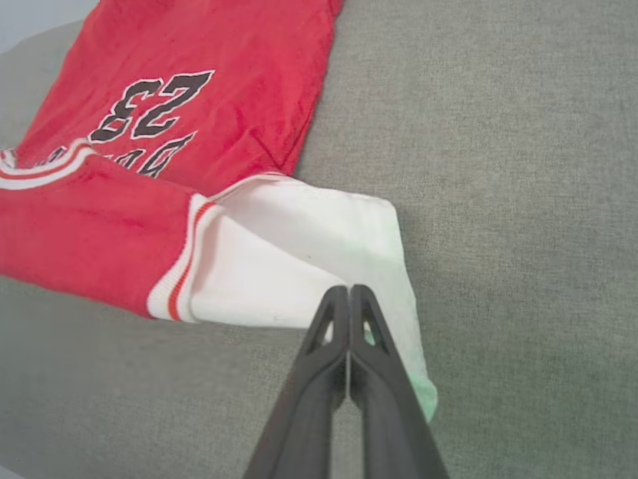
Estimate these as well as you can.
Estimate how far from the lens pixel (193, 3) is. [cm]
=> About 37.3 cm
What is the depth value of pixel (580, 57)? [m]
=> About 0.215 m
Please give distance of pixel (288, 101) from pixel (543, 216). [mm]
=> About 178 mm
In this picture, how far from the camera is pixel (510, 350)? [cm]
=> About 17.9 cm
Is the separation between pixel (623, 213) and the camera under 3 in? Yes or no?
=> No
